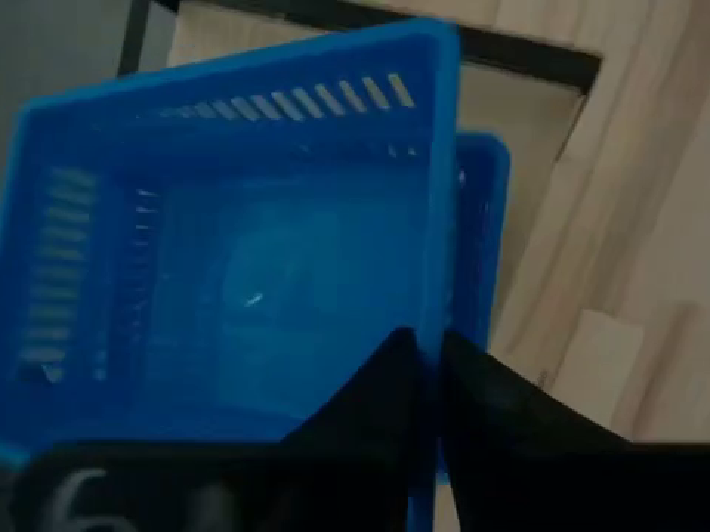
- Is the point at (113, 30) more distant from the camera than 100 inches?
[a] No
[b] Yes
- [a]
- Is the point at (342, 120) more distant from the camera than 15 inches?
[a] Yes
[b] No
- [b]
- Is the point at (59, 297) more distant from the camera than 10 inches?
[a] Yes
[b] No
- [b]
